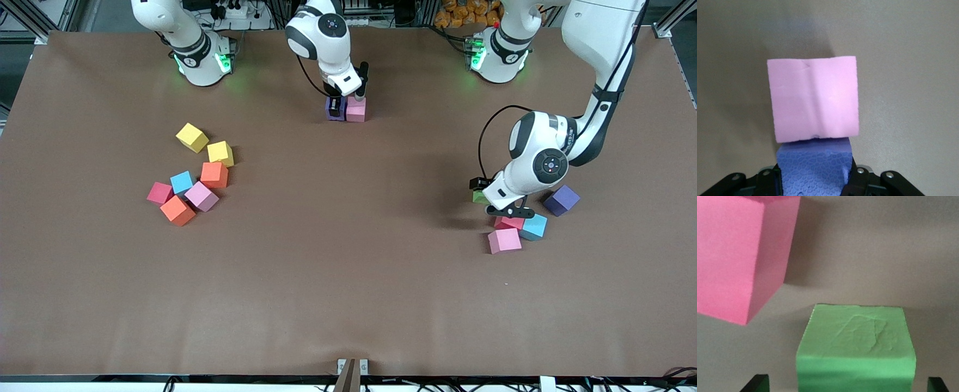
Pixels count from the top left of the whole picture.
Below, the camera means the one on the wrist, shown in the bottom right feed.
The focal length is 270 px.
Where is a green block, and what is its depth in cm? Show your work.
Location: (855, 376)
Endpoints: (797, 373), (914, 376)
Apparent span = √((914 - 797)² + (376 - 373)²) = 117 px
Actual span ≈ 5.8 cm
Depth = focal length × actual span / apparent span = 270 × 5.8 / 117 = 13.4 cm
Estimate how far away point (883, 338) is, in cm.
14.9
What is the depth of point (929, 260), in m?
0.174
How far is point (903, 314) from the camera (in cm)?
17.7
